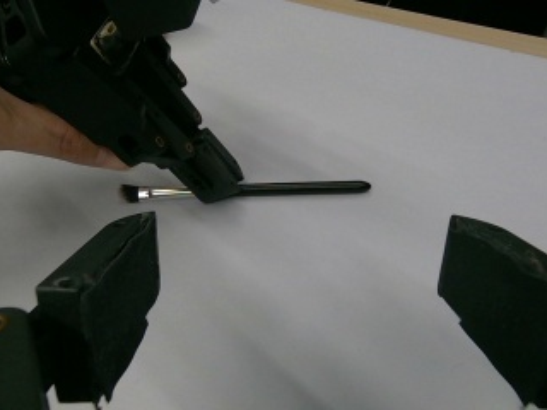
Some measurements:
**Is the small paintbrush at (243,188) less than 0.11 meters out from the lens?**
no

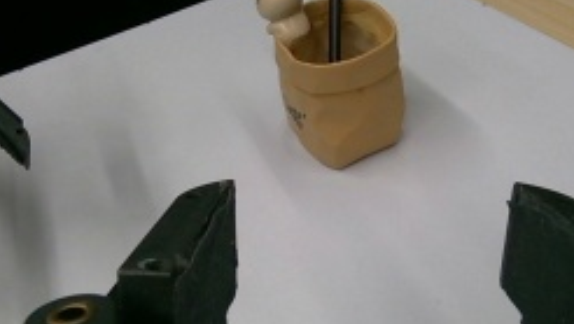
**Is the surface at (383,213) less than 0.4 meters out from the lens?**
yes

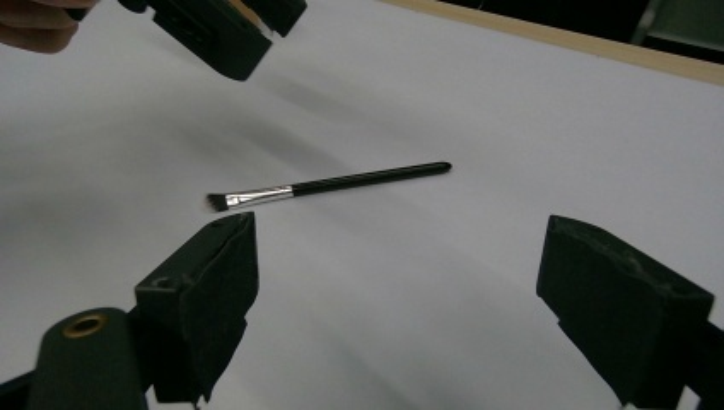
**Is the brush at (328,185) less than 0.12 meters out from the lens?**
no

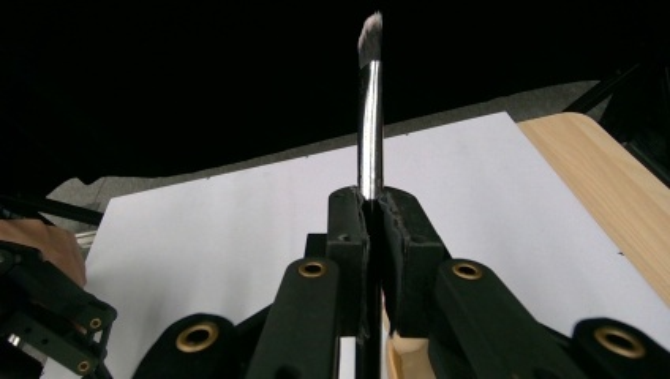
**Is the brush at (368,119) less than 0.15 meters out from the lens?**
yes

